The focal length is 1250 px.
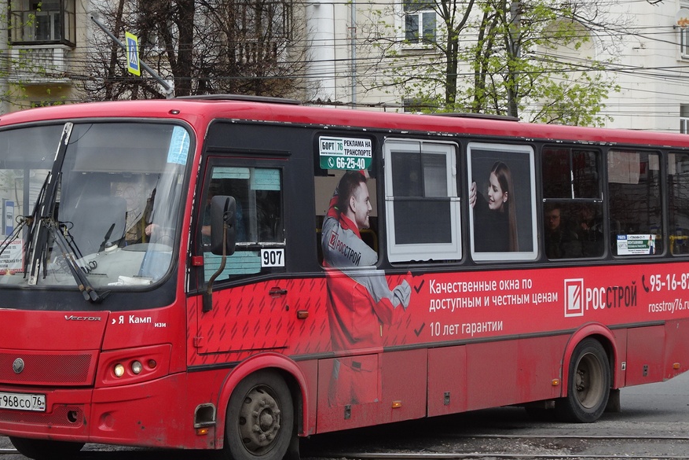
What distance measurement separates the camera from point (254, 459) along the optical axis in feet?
30.8

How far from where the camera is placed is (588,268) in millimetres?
12964

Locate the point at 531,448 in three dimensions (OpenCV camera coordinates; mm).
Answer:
(1644, 1922, 11063)

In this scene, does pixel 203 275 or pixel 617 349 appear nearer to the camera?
pixel 203 275

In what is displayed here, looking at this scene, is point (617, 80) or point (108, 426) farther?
point (617, 80)

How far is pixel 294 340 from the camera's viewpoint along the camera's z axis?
971 centimetres

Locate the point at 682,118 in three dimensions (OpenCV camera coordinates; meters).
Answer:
(11.01, -3.64, 41.18)

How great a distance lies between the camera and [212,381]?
9009 millimetres

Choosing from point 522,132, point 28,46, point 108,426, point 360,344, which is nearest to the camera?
point 108,426

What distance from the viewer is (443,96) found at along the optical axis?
3315 cm

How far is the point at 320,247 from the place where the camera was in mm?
10030

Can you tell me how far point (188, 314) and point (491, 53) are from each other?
23.2m

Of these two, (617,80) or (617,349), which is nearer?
(617,349)

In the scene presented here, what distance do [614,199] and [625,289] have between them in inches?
38.2

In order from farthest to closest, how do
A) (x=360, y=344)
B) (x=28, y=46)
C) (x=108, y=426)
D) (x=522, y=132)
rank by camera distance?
(x=28, y=46)
(x=522, y=132)
(x=360, y=344)
(x=108, y=426)

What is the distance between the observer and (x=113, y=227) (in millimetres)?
8896

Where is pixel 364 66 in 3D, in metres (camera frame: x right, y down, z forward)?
(0.62, -4.95, 37.96)

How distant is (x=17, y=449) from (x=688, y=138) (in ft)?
27.7

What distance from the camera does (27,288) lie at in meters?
8.97

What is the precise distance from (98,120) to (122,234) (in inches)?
37.5

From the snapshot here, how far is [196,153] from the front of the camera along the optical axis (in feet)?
29.6

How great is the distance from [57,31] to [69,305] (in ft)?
108

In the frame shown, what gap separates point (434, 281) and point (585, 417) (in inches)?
119
